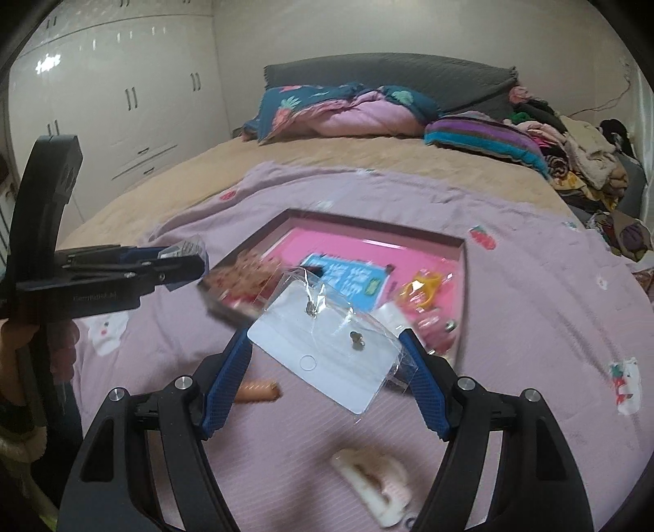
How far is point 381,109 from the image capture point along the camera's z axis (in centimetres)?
106.8

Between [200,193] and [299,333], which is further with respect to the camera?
[200,193]

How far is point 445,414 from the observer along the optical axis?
0.06m

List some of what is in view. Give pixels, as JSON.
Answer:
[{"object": "clear sleeve", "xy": [327, 348]}]

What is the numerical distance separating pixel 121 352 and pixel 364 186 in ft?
1.89

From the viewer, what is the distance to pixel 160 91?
1.54 meters

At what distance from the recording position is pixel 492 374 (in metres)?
0.20

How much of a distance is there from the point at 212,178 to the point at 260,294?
72.9 centimetres

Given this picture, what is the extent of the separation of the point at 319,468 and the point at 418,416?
96 millimetres

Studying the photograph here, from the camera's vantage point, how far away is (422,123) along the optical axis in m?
1.05

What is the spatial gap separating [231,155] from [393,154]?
794mm

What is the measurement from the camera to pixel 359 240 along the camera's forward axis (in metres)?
0.40

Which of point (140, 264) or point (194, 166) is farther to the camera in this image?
point (194, 166)

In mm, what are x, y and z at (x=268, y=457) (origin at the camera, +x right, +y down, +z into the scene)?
(-48, 159, 165)

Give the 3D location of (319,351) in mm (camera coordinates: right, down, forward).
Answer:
(-2, 36, 105)

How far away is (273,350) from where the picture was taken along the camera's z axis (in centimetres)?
10.4

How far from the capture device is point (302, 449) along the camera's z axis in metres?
0.17

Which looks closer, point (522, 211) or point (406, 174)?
point (522, 211)
